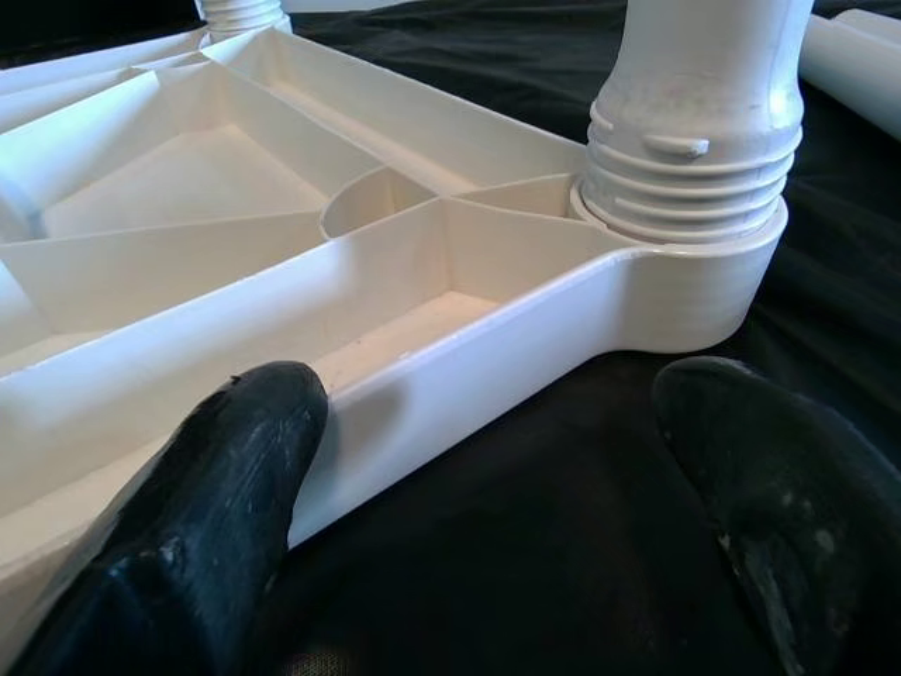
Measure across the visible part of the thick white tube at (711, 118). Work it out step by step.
True span ≈ 4.6 cm
Opposite edges: (592, 108), (798, 126)
Apparent span = √((798 − 592)² + (126 − 108)²) = 207 px
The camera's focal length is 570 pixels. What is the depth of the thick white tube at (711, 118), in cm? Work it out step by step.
Depth = focal length × true span / apparent span = 570 × 4.6 / 207 = 12.7 cm
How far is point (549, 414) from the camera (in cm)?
14.3
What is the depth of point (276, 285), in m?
0.148
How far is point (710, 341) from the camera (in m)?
0.153
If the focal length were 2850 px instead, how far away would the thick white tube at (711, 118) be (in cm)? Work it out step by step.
Depth = focal length × true span / apparent span = 2850 × 4.6 / 207 = 63.3 cm
